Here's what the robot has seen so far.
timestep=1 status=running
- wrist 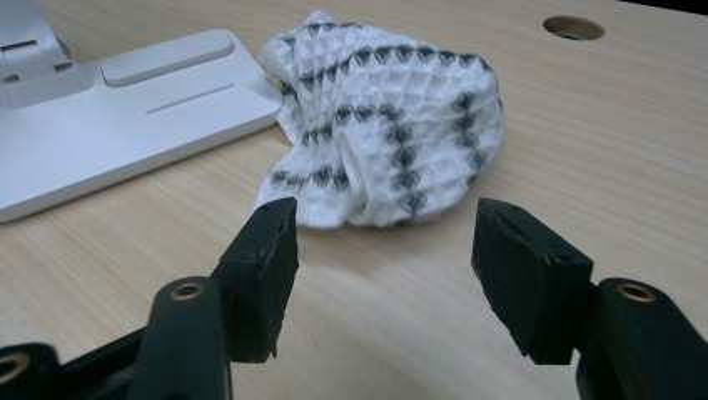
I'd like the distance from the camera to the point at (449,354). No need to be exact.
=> 136mm
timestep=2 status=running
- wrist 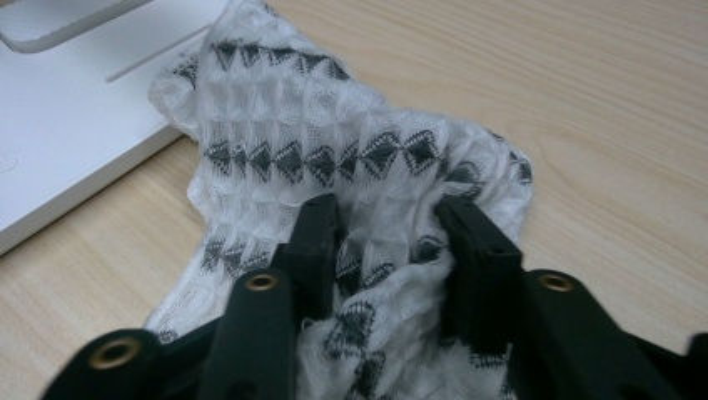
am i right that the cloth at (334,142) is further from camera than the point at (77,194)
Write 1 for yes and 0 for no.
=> 0
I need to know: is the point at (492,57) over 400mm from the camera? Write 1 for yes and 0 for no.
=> 0
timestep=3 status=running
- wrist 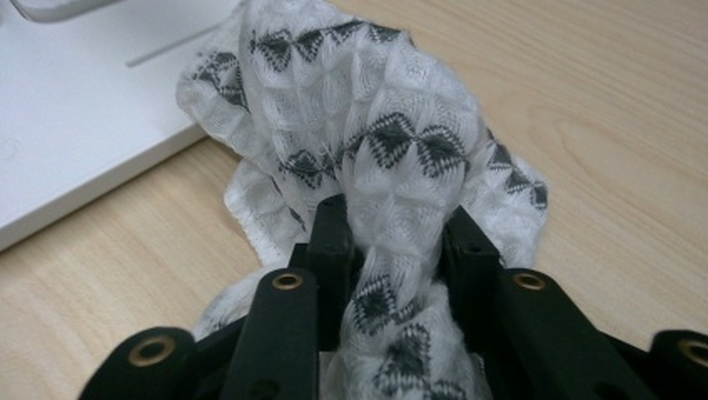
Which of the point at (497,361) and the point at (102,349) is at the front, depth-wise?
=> The point at (497,361)
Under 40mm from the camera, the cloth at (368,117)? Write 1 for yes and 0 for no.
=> 0
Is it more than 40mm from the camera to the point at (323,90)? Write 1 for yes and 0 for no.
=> 1
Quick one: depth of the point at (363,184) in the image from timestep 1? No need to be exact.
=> 152mm
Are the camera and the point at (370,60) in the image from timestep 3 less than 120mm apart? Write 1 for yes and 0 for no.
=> 1
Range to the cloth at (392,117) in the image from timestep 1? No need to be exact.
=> 164mm
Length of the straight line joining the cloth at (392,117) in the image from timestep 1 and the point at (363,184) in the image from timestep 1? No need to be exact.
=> 36mm
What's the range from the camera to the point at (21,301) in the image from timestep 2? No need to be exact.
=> 117mm
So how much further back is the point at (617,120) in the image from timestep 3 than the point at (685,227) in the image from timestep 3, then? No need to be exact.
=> 27mm
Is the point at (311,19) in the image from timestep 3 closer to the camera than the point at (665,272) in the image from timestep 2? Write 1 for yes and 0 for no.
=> 1
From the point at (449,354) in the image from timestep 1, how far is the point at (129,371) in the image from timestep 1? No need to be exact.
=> 110mm
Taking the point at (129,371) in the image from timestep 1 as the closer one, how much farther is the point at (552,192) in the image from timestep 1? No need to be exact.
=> 128mm
